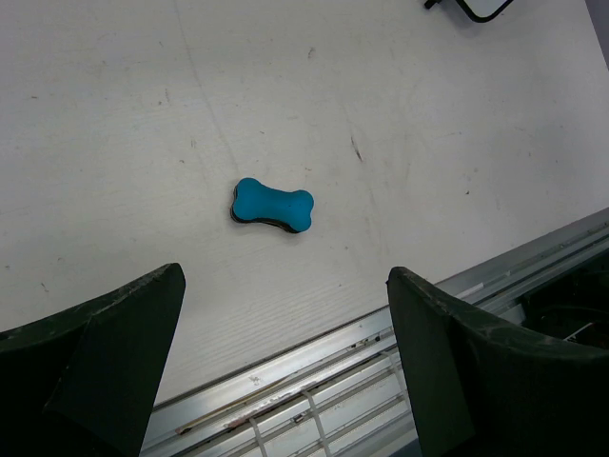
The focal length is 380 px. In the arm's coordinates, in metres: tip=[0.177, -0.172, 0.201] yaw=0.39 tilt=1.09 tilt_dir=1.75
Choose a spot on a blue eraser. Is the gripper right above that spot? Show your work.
Blue eraser: pixel (259, 204)
Going straight down, the gripper lands at: (209, 284)
Error right in the image ≈ 0.036 m
Error up in the image ≈ 0.069 m
Image right, in the arm's axes = (cos(yaw), sin(yaw)) = (cos(0.39), sin(0.39)) = (0.925, 0.380)
Image up, in the arm's axes = (-sin(yaw), cos(yaw)) = (-0.380, 0.925)
Move = error right × image right + error up × image up = 0.036 × (0.925, 0.380) + 0.069 × (-0.380, 0.925) = (0.007, 0.078) m
Goal = tip + move = (0.177, -0.172) + (0.007, 0.078) = (0.184, -0.094) m
Distance to move = √(0.007² + 0.078²) = 0.078 m
Lined up (within 0.02 m)? 0.078 ≥ 0.02, so no
